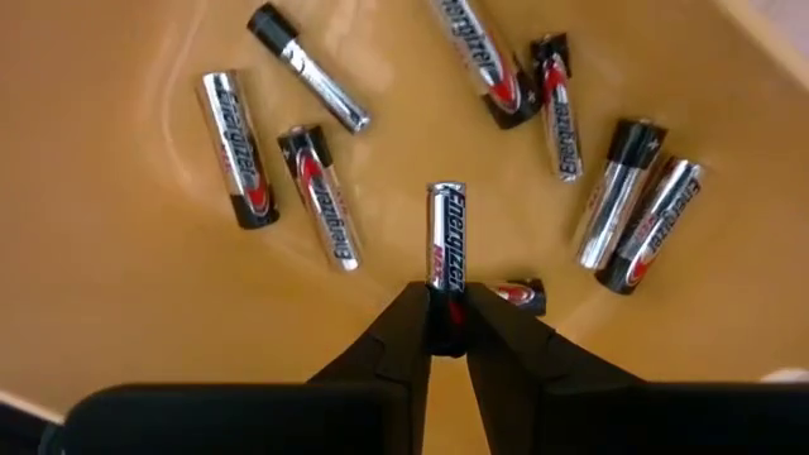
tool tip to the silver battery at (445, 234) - 2.1cm
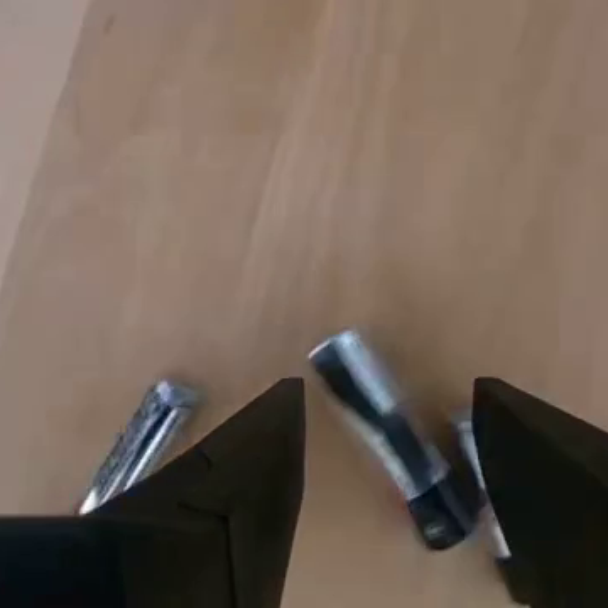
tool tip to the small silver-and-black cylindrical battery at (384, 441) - 0.8cm
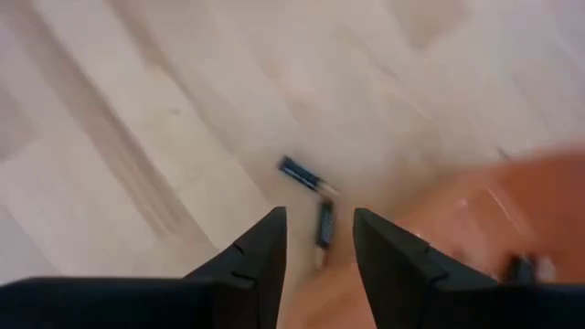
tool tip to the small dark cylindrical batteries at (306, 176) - 8.8cm
